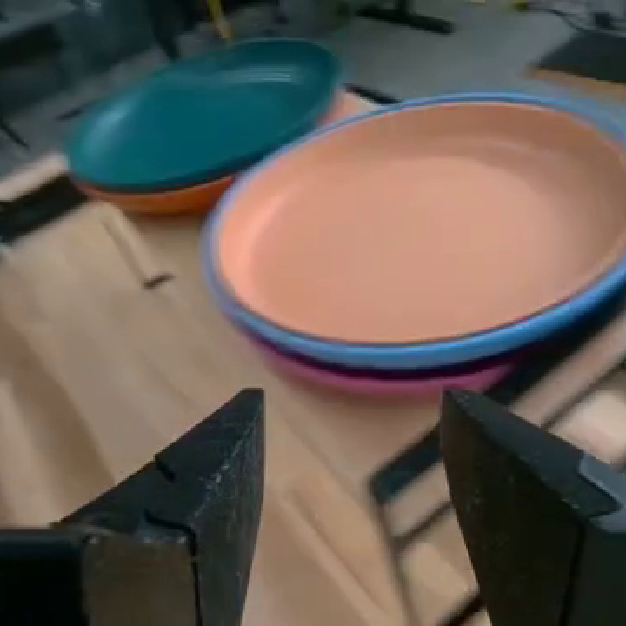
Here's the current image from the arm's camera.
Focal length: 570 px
Horizontal alignment with the blue plate at pixel (442,353) requires moving which way, left or right?
Right

Horizontal alignment with the dark teal plate at pixel (179,131) requires moving which way, left or right?
Left

in gripper-cam coordinates, is the dark teal plate at pixel (179,131) an up move or a down move?
Up

How much reach is still needed along the approach axis to get level with the blue plate at pixel (442,353) in cm?
7.5 cm

